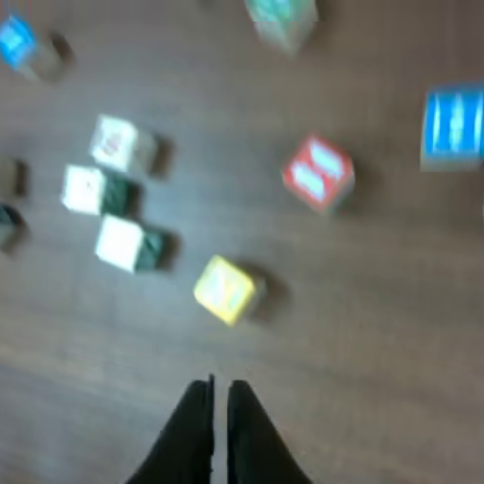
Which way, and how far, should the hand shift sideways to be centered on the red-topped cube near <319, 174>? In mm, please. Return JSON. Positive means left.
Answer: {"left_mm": -56}
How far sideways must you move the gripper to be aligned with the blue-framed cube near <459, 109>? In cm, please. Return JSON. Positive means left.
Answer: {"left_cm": -12.4}
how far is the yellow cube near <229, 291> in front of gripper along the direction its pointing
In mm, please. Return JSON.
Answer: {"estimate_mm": 158}
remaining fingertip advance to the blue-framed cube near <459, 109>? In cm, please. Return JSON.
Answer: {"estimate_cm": 16.5}
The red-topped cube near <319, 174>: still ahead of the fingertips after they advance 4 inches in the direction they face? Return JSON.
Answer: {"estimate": true}
